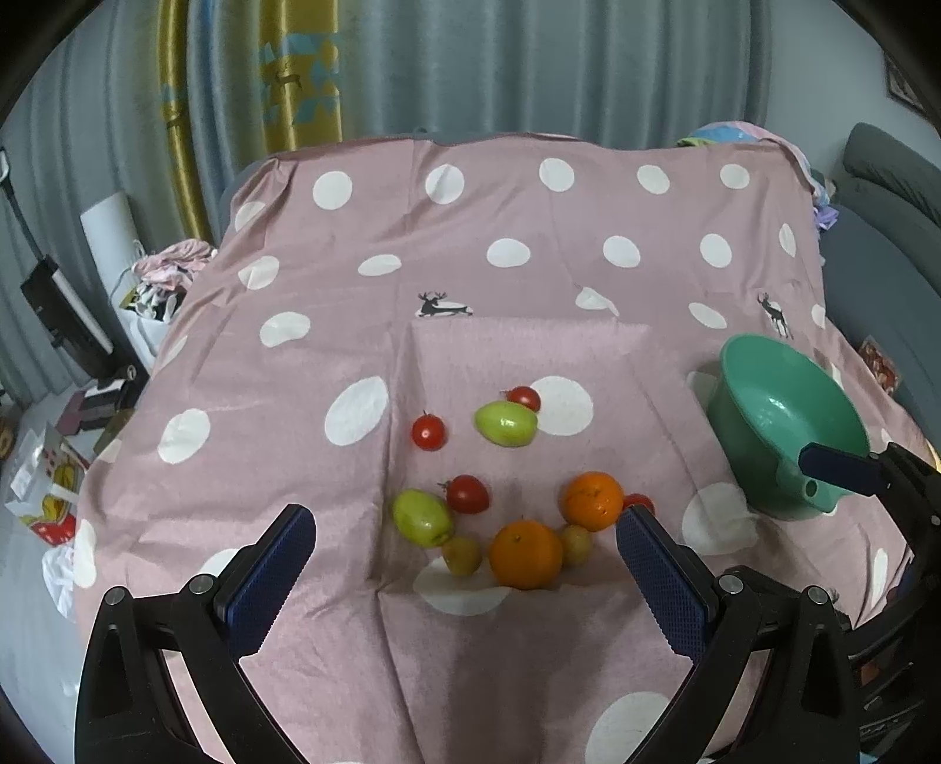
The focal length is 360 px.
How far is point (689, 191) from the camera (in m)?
0.52
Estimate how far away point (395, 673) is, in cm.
16.1
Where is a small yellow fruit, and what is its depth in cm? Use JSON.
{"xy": [462, 555], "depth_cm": 21.5}
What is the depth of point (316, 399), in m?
0.33
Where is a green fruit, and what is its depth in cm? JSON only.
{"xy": [504, 422], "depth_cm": 28.3}
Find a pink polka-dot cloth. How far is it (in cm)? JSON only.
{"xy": [377, 285], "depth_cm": 48.1}
